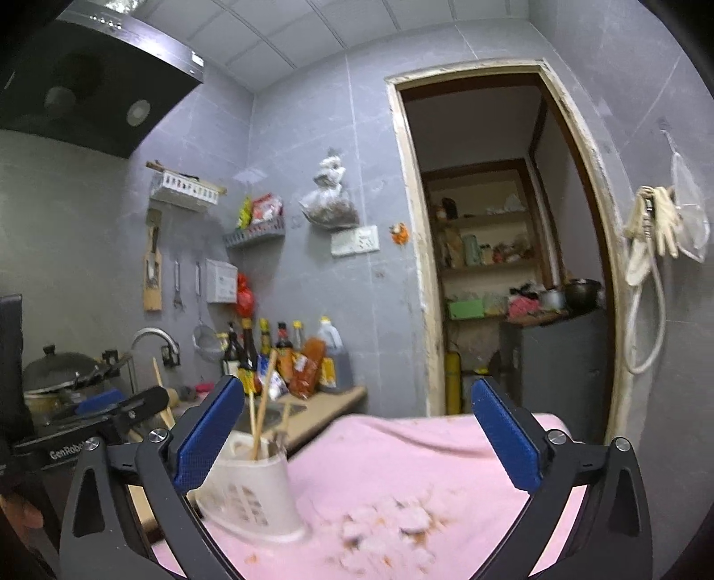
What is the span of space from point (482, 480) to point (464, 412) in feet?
5.211

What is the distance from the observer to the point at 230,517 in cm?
21.6

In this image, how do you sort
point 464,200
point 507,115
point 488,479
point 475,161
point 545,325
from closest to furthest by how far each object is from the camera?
point 488,479
point 545,325
point 507,115
point 475,161
point 464,200

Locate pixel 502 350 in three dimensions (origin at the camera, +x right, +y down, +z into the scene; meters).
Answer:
(0.857, 0.301, 1.404)

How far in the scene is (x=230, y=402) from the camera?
94mm

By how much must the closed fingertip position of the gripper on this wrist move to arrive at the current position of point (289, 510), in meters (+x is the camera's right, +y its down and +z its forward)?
(-0.069, 0.187, 0.090)

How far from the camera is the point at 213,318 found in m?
0.978

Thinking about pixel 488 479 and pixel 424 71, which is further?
pixel 424 71

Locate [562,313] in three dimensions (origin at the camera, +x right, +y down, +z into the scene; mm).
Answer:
(958, 73, 997)

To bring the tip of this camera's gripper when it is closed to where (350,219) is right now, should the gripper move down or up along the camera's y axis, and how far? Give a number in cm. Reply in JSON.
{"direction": "up", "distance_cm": 30.6}

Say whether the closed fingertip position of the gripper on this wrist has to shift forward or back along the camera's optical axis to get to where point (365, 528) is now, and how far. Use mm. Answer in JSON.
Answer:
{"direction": "forward", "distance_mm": 112}

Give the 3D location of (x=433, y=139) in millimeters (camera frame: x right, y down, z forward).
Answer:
(658, -1312, 1933)

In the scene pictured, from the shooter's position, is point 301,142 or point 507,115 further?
point 507,115

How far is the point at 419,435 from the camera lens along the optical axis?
0.450 meters

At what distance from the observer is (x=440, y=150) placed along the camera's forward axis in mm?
1941

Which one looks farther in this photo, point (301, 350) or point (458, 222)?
point (458, 222)

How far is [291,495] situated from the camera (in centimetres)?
22.7

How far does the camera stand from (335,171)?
89.8 cm

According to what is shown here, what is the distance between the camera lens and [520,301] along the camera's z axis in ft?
5.370

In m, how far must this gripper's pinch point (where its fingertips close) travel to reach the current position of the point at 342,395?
0.759

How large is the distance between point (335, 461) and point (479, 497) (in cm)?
25.2

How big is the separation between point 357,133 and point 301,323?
2.575 feet

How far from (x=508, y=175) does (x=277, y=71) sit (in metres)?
1.871

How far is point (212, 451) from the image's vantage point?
0.246 ft

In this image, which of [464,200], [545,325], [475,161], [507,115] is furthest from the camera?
[464,200]

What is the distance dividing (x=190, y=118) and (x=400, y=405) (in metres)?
1.436
